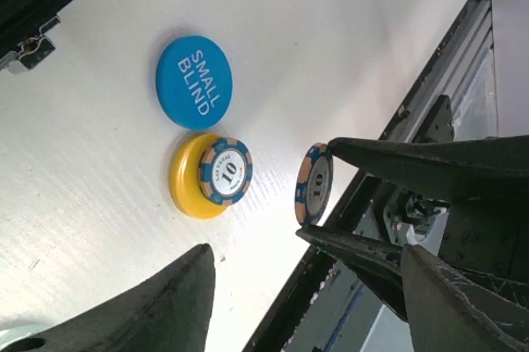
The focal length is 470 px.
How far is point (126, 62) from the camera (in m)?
0.221
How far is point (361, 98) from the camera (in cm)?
41.2
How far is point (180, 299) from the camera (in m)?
0.109
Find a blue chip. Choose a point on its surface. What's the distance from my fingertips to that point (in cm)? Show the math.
Where the fingertips would meet: pixel (307, 252), depth ≈ 14.9 cm
Blue chip: pixel (193, 66), depth ≈ 24.6 cm
Forward = object depth − fingertip depth = 24.6 − 14.9 = 9.7 cm
Right of the fingertips ≈ -6.1 cm
Down from the fingertips ≈ -8.6 cm
Total distance = √(forward² + right² + down²) = √(9.7² + (-6.1)² + (-8.6)²) = 14.3 cm
